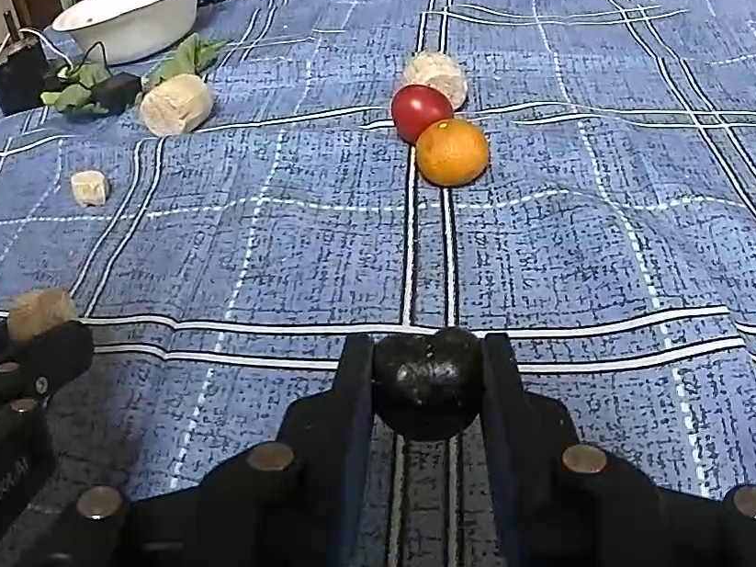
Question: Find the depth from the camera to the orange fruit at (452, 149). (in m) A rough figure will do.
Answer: 0.24 m

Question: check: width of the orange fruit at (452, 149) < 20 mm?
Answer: no

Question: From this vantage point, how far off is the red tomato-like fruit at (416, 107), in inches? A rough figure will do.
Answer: 11 in

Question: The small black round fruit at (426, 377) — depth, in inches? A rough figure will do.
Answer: 4 in

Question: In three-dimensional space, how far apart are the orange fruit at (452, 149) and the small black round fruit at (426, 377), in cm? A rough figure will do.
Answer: 15 cm

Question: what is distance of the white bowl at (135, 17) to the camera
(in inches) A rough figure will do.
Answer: 16 in

